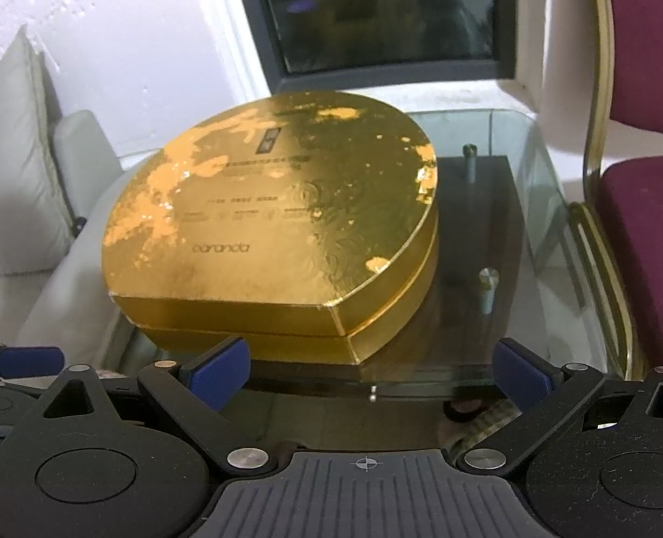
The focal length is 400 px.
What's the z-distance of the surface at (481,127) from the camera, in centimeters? 57.5 centimeters
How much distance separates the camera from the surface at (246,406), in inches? 30.5 inches
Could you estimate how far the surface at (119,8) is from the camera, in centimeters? 51.5 centimeters
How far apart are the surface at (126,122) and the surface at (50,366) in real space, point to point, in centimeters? 65.9 centimeters
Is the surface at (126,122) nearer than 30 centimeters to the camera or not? No
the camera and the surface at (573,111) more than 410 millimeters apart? Yes
